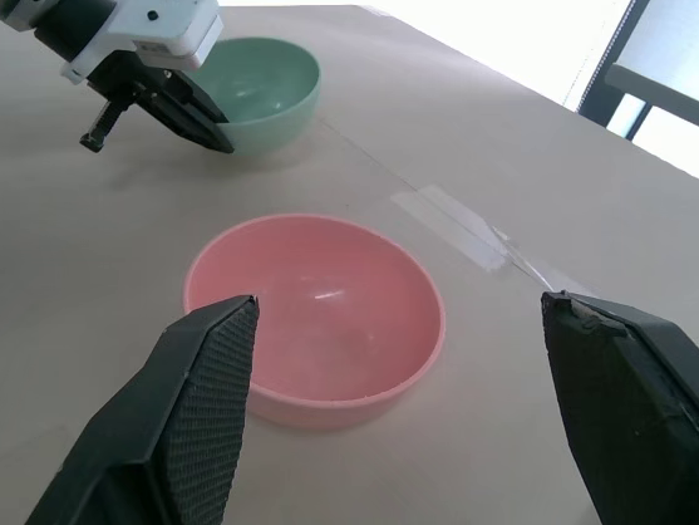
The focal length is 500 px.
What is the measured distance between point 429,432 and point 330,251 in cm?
12.0

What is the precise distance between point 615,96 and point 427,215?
65.4 centimetres

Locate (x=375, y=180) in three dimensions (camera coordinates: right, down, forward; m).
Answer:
(0.024, -0.074, 0.447)

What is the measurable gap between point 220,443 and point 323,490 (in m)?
0.175

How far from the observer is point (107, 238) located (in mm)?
325

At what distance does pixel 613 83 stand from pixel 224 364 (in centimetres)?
97.6

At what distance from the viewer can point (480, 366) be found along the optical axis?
0.308m

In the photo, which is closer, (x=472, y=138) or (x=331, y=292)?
(x=331, y=292)

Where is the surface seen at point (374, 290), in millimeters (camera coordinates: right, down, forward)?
(16, 17, 308)

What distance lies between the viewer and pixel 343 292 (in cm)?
31.6

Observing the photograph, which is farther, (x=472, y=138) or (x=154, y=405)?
(x=472, y=138)

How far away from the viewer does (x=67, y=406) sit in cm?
23.9

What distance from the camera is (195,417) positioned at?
0.068m

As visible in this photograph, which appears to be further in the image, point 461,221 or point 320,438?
point 461,221

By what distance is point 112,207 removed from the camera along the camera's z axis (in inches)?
13.60

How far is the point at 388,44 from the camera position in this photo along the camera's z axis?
0.740 metres

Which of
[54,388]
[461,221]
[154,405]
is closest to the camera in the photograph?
[154,405]

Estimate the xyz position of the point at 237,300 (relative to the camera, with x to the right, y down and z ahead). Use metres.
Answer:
(-0.022, 0.007, 0.097)

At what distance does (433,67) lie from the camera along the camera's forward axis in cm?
71.4

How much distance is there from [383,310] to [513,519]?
130 millimetres

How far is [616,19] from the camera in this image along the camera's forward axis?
32.83 inches

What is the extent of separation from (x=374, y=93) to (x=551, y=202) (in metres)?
0.247

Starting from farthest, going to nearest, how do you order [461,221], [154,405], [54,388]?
[461,221] → [54,388] → [154,405]
